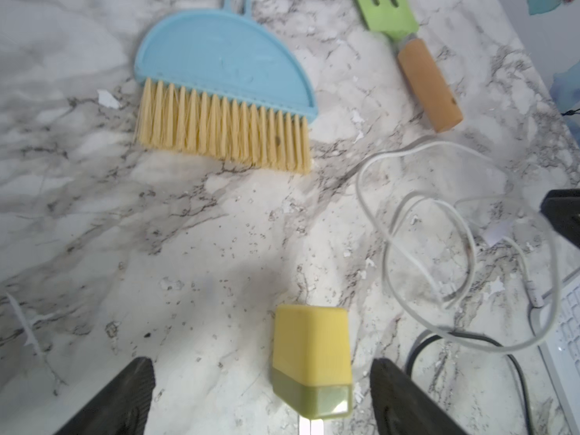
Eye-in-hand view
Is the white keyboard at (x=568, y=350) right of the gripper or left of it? right
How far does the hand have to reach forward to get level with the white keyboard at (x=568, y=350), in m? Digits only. 0.108
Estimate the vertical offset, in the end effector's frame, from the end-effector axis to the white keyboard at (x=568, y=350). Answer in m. 0.130 down
